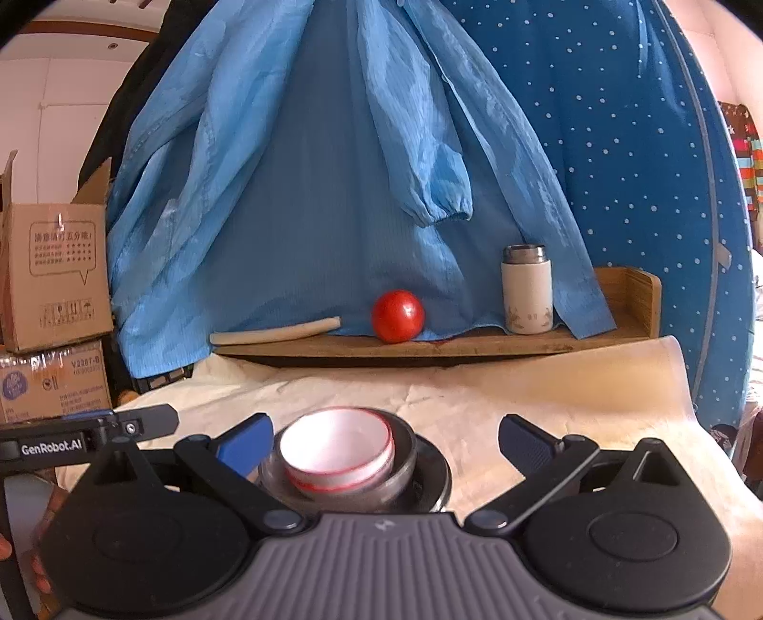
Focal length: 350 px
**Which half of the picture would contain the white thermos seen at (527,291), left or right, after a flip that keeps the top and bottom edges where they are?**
Left.

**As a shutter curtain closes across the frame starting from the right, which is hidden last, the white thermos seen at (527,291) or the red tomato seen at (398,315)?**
The red tomato.

